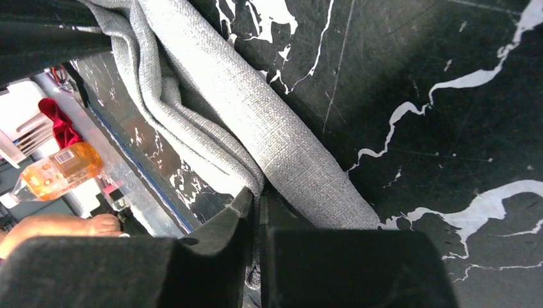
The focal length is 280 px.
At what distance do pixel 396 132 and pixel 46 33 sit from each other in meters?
0.17

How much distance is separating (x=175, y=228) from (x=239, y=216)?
15.76 inches

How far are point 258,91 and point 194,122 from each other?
0.146ft

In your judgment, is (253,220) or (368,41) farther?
(253,220)

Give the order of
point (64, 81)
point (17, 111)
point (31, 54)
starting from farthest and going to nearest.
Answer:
point (17, 111) > point (64, 81) > point (31, 54)

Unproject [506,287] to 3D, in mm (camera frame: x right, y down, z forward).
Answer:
(80, 44, 93)

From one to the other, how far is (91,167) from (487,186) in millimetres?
783

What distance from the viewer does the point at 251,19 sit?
0.352 feet

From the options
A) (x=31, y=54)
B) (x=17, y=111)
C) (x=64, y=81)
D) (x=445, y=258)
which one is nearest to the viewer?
(x=445, y=258)

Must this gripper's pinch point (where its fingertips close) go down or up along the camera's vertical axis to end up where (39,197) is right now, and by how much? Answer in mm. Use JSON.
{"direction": "down", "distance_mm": 74}

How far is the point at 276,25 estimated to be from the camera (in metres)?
0.10

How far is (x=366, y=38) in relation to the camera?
81mm

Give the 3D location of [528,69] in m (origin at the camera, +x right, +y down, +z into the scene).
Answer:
(0.057, -0.019, 0.061)

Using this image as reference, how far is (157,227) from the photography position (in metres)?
0.63

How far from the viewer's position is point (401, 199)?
4.11 inches

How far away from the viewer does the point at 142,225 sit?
87.5cm

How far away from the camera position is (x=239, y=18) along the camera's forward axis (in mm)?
111

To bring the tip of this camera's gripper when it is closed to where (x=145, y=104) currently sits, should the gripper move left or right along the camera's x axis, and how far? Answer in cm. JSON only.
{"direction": "left", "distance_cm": 5.8}

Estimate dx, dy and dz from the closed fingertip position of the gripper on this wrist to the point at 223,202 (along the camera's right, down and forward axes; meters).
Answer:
(-0.034, 0.021, 0.088)

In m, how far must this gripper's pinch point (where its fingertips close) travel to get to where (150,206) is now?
0.45

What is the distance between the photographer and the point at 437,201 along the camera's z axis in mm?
94

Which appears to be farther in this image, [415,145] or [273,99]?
[273,99]

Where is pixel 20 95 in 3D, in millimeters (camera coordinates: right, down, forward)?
(-600, -145, 656)

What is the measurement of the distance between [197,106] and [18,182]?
0.72 m

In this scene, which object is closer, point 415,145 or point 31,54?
point 415,145

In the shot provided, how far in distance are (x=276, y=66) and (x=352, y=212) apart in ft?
0.22

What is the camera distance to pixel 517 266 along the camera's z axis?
8.7cm
